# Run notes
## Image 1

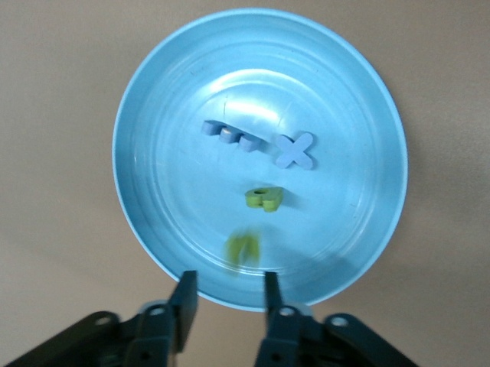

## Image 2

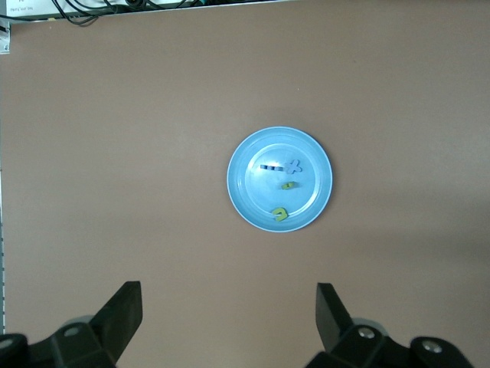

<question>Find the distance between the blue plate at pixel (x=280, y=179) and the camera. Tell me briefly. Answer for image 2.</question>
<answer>577mm or so.</answer>
